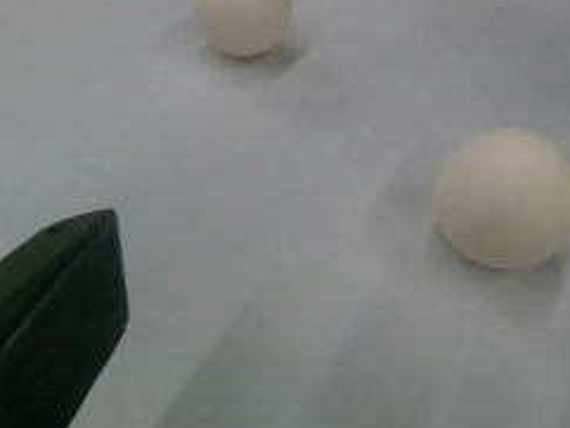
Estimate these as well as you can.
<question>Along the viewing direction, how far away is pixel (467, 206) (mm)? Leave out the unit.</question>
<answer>134</answer>
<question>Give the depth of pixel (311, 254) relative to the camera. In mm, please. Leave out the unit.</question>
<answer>154</answer>
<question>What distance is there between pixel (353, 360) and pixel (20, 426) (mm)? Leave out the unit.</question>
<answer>86</answer>
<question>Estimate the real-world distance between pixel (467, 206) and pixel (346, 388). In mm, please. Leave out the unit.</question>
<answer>56</answer>
